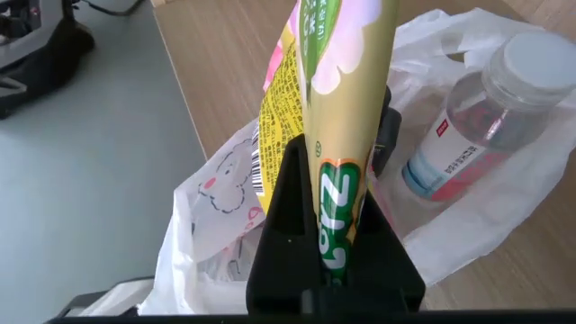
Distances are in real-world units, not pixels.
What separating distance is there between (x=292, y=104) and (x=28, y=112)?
5.409 feet

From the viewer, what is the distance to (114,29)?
1.433 meters

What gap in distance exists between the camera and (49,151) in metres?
1.186

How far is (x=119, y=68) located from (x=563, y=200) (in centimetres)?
152.4

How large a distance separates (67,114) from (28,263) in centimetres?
60.8

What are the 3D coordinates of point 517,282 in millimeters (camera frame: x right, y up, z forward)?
(206, -109, 254)

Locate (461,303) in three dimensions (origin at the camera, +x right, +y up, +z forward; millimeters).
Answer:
(157, -128, 254)

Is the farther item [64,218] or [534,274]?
[64,218]

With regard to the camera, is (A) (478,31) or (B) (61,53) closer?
(A) (478,31)

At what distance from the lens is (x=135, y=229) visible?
999 mm

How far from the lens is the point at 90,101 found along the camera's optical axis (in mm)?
1270

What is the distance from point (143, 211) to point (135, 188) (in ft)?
0.335

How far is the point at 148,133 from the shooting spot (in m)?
1.157

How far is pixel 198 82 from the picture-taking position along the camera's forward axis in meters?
0.392

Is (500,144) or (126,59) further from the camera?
(126,59)

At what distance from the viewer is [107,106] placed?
124.4 centimetres

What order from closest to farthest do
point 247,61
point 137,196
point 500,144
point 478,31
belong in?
point 500,144 < point 478,31 < point 247,61 < point 137,196

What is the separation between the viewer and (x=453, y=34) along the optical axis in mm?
210

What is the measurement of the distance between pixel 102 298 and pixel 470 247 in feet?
2.928

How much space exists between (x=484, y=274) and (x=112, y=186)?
1156mm

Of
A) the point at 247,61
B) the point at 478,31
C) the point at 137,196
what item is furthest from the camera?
the point at 137,196

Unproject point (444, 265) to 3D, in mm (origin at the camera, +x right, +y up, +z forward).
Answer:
(96, -63, 173)

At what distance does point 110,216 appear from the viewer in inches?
40.60
